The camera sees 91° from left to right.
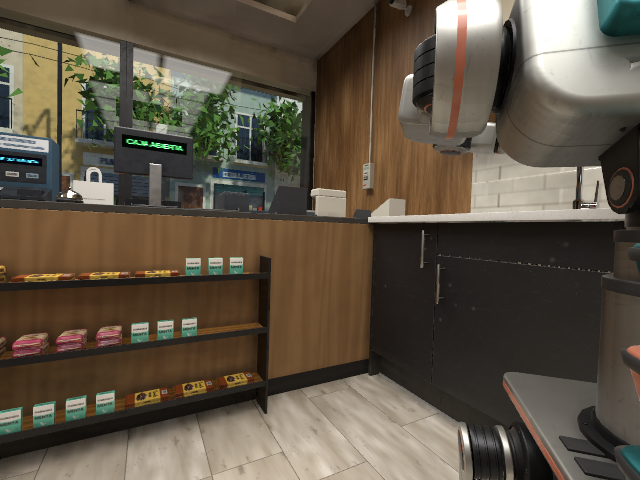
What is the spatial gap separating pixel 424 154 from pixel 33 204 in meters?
2.14

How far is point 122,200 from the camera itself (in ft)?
9.35

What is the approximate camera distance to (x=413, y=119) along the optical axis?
2.132 feet

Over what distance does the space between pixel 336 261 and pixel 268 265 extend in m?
0.45

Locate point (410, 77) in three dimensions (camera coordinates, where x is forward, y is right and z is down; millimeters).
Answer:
(649, 185, -333)

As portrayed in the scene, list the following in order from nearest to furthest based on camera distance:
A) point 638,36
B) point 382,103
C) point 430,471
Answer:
point 638,36 < point 430,471 < point 382,103

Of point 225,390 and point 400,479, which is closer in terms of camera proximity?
point 400,479

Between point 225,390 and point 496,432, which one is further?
point 225,390

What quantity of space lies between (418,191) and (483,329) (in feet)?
4.22

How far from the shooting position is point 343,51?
126.08 inches

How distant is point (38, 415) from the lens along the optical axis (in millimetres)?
1043

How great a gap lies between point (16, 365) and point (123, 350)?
28.8 cm

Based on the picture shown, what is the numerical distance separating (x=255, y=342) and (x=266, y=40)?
317.0cm

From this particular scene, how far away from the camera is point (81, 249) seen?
3.858ft

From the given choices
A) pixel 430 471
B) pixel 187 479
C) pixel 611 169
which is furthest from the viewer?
pixel 430 471

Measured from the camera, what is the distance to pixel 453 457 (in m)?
1.17

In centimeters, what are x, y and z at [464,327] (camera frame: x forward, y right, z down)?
(128.2, 58.4, 35.4)

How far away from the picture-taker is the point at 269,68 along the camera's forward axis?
3436 mm

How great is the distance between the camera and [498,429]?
529mm

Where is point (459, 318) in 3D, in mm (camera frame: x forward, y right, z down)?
(1303, 573, 323)

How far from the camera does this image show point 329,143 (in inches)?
134.93

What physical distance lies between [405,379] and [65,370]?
1.49m

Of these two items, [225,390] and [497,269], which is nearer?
[497,269]
